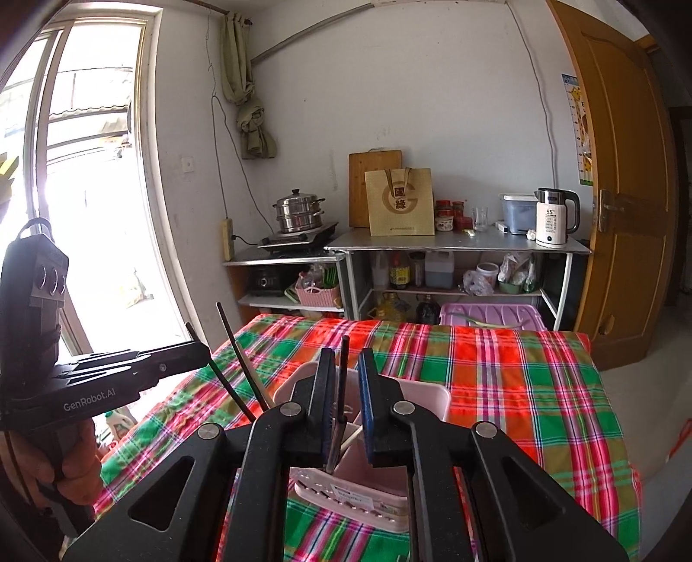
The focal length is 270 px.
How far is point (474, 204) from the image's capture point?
1.274 metres

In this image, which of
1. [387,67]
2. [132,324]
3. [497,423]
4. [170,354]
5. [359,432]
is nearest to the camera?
[170,354]

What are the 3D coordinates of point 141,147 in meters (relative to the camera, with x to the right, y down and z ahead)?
(-1.000, -0.707, 0.884)

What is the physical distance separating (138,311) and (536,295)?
13.269 ft

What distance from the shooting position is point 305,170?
5.036 feet

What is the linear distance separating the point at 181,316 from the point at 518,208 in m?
1.801

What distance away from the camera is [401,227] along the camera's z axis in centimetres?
121.8

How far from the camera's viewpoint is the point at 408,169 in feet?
3.578

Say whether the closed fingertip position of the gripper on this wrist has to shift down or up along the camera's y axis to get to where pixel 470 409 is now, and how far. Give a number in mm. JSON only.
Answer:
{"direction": "down", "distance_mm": 132}

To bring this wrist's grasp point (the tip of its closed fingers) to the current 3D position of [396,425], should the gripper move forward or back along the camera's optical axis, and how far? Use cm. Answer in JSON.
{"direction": "back", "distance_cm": 5.5}

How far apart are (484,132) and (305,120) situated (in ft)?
3.446

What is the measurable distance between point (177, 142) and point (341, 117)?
933mm

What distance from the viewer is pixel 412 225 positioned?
1200mm

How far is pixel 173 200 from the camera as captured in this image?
1069 millimetres

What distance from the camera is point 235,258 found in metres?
1.415

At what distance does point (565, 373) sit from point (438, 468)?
0.448 m

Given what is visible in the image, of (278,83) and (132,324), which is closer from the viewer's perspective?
(278,83)

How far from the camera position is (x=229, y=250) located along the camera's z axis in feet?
4.579

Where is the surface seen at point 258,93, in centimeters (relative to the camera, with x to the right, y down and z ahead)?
(-57.4, -133.3, 136.8)

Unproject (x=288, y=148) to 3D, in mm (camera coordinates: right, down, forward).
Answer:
(-353, -902, 1501)

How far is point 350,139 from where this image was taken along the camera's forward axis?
1.374 meters

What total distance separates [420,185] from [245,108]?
3.971 ft

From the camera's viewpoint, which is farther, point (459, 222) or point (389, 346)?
point (459, 222)

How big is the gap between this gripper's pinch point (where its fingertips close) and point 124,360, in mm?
168

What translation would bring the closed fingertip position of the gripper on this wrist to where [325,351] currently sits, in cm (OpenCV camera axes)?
(-0.9, -0.9, -1.4)

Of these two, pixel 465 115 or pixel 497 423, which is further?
pixel 465 115

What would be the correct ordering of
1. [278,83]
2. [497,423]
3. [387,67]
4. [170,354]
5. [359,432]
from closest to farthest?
[170,354] < [359,432] < [497,423] < [387,67] < [278,83]
